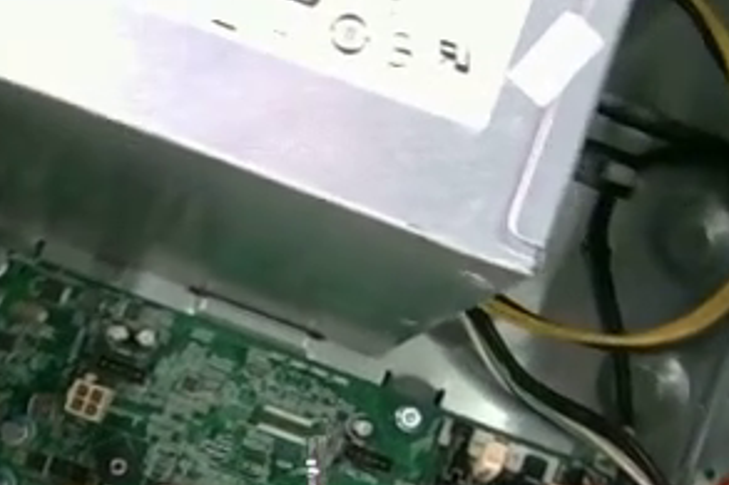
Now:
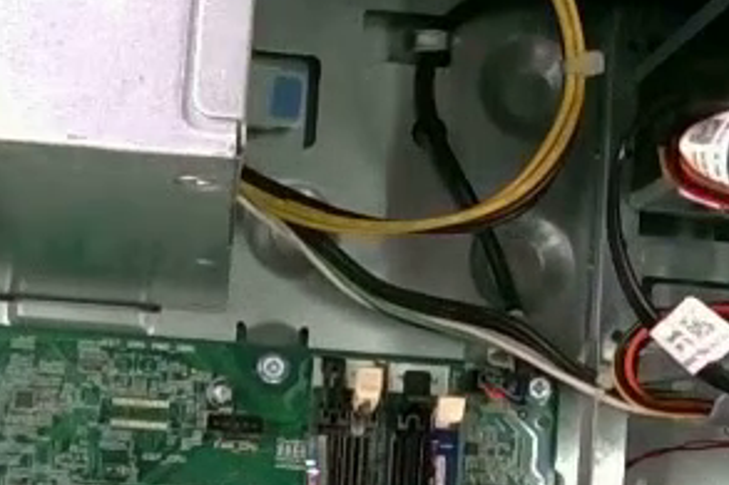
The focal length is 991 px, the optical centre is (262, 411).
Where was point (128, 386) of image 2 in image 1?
[281, 398]
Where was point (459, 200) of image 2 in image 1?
[605, 318]
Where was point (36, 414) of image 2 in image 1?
[196, 399]
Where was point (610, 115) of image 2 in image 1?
out of view
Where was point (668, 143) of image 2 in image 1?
out of view
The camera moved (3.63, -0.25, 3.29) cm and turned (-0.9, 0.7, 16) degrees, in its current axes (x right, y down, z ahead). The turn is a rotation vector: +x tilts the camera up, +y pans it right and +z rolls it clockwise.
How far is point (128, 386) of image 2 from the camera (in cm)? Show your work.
In image 1: (281, 398)
Lens distortion: small
Without the rotation = (281, 398) rotated by (0.9, -0.7, -16) degrees = (263, 380)
Shift in x = 263 - 128 = 135 px
Pixels from centre = 263 - 262 = 1 px
Depth = (focal length * move right - pixels from centre * move ahead) / shift = (991 * 3.63 - 1 * 3.29) / 135 = (3597.33 - 3.29) / 135 = 3594.04 / 135 = 26.6 cm
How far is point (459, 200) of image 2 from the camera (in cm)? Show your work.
In image 1: (605, 318)
Lens distortion: small
Without the rotation = (605, 318) rotated by (0.9, -0.7, -16) degrees = (551, 214)
Shift in x = 551 - 459 = 92 px
Pixels from centre = 551 - 262 = 289 px
Depth = (focal length * move right - pixels from centre * move ahead) / shift = (991 * 3.63 - 289 * 3.29) / 92 = (3597.33 - 950.81) / 92 = 2646.52 / 92 = 28.8 cm
